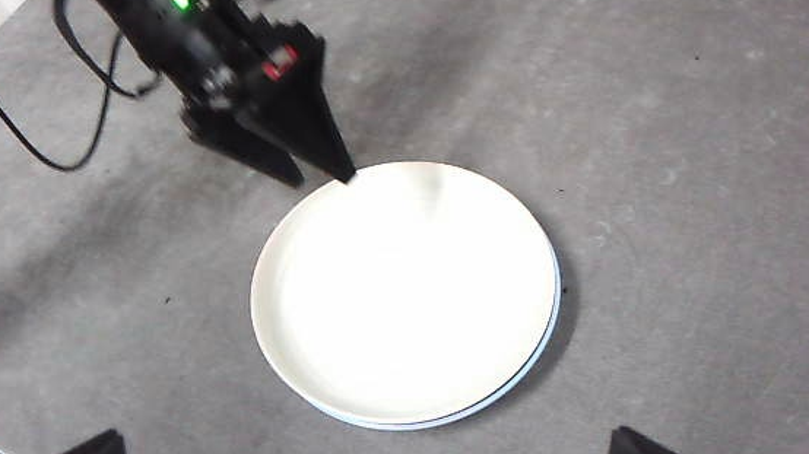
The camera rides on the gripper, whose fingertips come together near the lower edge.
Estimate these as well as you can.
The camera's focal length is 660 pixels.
The white plate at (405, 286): nearer than 20 centimetres to the end effector's fingertips?
A. Yes
B. No
B.
